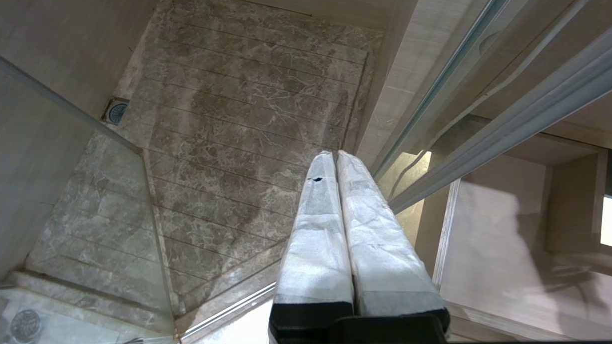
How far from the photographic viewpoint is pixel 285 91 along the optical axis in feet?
3.42

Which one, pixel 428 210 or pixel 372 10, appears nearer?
pixel 428 210

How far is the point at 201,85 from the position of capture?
1037 mm

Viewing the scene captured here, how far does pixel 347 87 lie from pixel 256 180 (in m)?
0.42

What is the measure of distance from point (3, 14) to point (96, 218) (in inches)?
18.60

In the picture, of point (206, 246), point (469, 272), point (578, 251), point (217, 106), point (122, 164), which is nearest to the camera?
point (578, 251)

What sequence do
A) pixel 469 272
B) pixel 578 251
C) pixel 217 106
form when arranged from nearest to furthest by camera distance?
pixel 578 251 < pixel 469 272 < pixel 217 106

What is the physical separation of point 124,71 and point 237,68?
35.8cm

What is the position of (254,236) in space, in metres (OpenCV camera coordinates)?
(-0.145, 0.181, 0.912)

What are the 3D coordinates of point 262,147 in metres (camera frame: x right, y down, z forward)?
(-0.133, -0.073, 0.985)

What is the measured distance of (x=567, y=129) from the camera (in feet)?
1.79

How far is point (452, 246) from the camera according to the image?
705 millimetres

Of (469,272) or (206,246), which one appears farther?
(206,246)

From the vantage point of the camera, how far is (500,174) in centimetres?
74.7

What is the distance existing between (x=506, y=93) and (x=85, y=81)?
1027mm

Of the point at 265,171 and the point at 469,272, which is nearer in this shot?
the point at 469,272

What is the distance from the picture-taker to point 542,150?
0.68m

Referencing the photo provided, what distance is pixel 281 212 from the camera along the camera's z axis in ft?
3.06

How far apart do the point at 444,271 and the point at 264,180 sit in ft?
1.74

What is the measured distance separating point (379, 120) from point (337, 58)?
544mm

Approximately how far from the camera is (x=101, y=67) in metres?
0.96

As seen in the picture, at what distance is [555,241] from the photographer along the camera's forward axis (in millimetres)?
658

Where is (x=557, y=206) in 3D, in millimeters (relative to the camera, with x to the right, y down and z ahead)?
(526, 73, 682)
